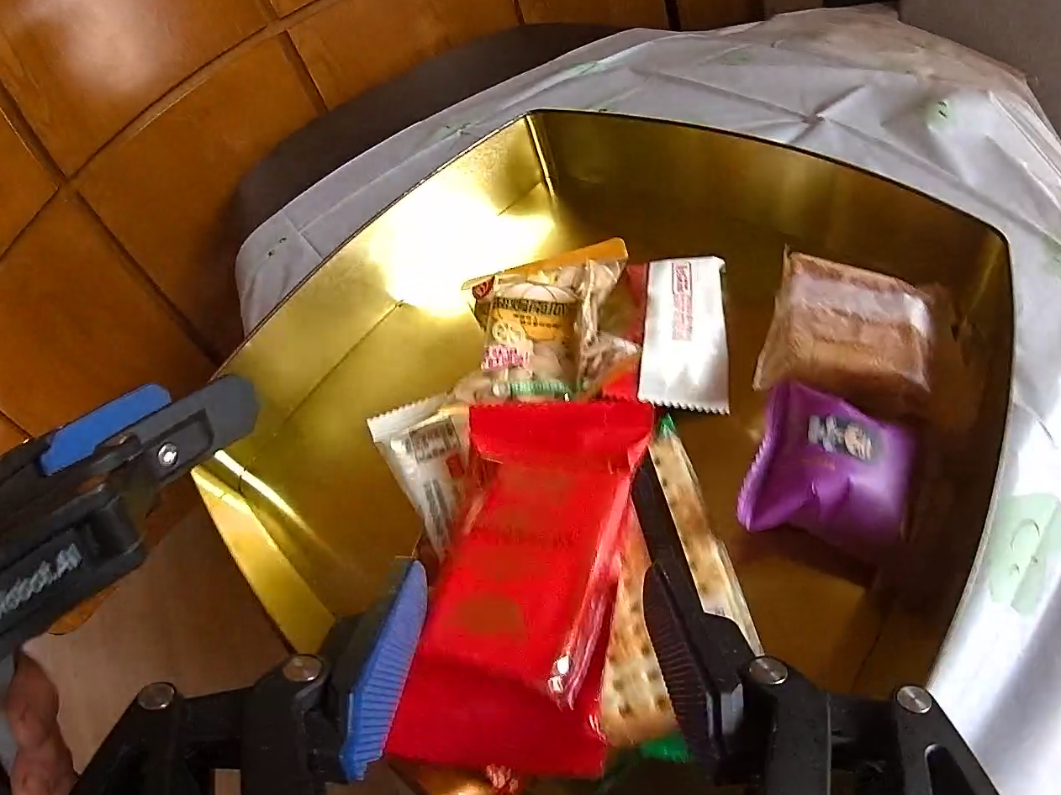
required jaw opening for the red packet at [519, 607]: 4.2 cm
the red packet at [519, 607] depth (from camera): 11.5 cm
